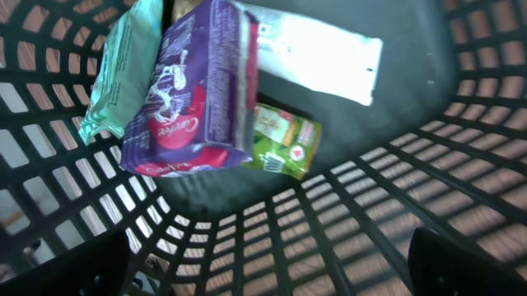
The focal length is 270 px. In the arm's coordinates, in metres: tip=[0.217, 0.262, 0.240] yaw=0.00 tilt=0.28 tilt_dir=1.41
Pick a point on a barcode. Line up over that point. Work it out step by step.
Barcode: pixel (273, 163)
Going straight down, the gripper lands at: (255, 150)
Offset right in the picture ≈ 0.019 m
Offset up in the picture ≈ -0.013 m
Picture right, in the arm's axes = (cos(yaw), sin(yaw)) = (cos(0.00), sin(0.00)) = (1.000, 0.000)
Picture up, in the arm's axes = (-sin(yaw), cos(yaw)) = (0.000, 1.000)
Move = offset right * picture right + offset up * picture up = 0.019 * (1.000, 0.000) + (-0.013) * (0.000, 1.000) = (0.019, -0.013) m
Target = tip + move = (0.217, 0.262) + (0.019, -0.013) = (0.236, 0.249) m
Distance to move = sqrt(0.019^2 + (-0.013)^2) = 0.023 m
Lined up to begin with (within 0.02 m)? 0.023 >= 0.02, so no
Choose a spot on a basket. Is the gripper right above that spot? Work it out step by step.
Basket: pixel (308, 238)
Going straight down, the gripper lands at: (255, 150)
Offset right in the picture ≈ 0.045 m
Offset up in the picture ≈ -0.065 m
Picture right, in the arm's axes = (cos(yaw), sin(yaw)) = (cos(0.00), sin(0.00)) = (1.000, 0.000)
Picture up, in the arm's axes = (-sin(yaw), cos(yaw)) = (0.000, 1.000)
Move = offset right * picture right + offset up * picture up = 0.045 * (1.000, 0.000) + (-0.065) * (0.000, 1.000) = (0.045, -0.065) m
Target = tip + move = (0.217, 0.262) + (0.045, -0.065) = (0.262, 0.197) m
Distance to move = sqrt(0.045^2 + (-0.065)^2) = 0.079 m
Lined up (within 0.02 m)? 0.079 >= 0.02, so no
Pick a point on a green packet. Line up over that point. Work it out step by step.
Green packet: pixel (288, 134)
Going straight down, the gripper lands at: (255, 150)
Offset right in the picture ≈ 0.032 m
Offset up in the picture ≈ 0.017 m
Picture right, in the arm's axes = (cos(yaw), sin(yaw)) = (cos(0.00), sin(0.00)) = (1.000, 0.000)
Picture up, in the arm's axes = (-sin(yaw), cos(yaw)) = (0.000, 1.000)
Move = offset right * picture right + offset up * picture up = 0.032 * (1.000, 0.000) + 0.017 * (0.000, 1.000) = (0.032, 0.017) m
Target = tip + move = (0.217, 0.262) + (0.032, 0.017) = (0.249, 0.279) m
Distance to move = sqrt(0.032^2 + 0.017^2) = 0.036 m
Lined up to begin with (within 0.02 m)? 0.036 >= 0.02, so no
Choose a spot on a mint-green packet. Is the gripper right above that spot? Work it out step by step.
Mint-green packet: pixel (119, 91)
Going straight down, the gripper lands at: (255, 150)
Offset right in the picture ≈ -0.101 m
Offset up in the picture ≈ 0.055 m
Picture right, in the arm's axes = (cos(yaw), sin(yaw)) = (cos(0.00), sin(0.00)) = (1.000, 0.000)
Picture up, in the arm's axes = (-sin(yaw), cos(yaw)) = (0.000, 1.000)
Move = offset right * picture right + offset up * picture up = -0.101 * (1.000, 0.000) + 0.055 * (0.000, 1.000) = (-0.101, 0.055) m
Target = tip + move = (0.217, 0.262) + (-0.101, 0.055) = (0.116, 0.317) m
Distance to move = sqrt((-0.101)^2 + 0.055^2) = 0.115 m
Lined up (within 0.02 m)? 0.115 >= 0.02, so no
